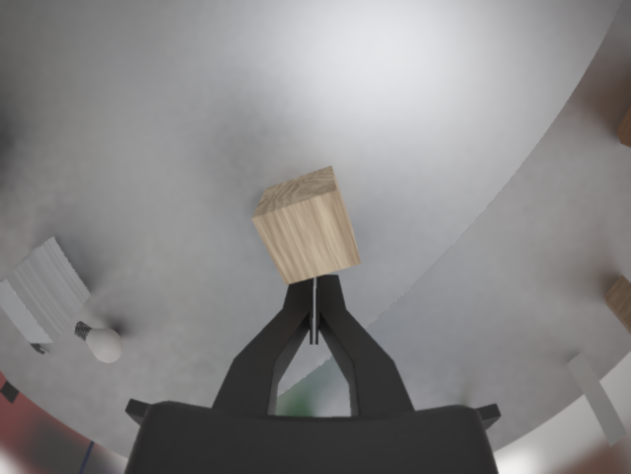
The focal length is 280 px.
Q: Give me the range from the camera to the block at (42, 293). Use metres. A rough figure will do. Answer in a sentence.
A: The block at (42, 293) is at a depth of 0.12 m.
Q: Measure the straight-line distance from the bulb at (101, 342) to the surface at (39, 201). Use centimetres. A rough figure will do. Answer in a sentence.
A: The bulb at (101, 342) and the surface at (39, 201) are 11 cm apart.
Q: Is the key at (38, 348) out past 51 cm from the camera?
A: No
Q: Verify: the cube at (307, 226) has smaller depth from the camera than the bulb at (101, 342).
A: Yes
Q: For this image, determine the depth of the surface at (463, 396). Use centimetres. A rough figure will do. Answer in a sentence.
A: The z-distance from the camera to the surface at (463, 396) is 143 cm.
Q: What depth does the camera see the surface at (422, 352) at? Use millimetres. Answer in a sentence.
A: In this image, the depth of the surface at (422, 352) is roughly 1145 mm.
